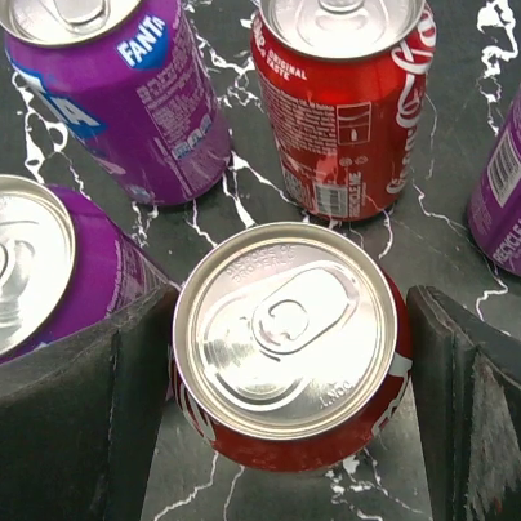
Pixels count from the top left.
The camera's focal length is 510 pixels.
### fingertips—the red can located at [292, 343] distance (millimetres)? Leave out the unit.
32

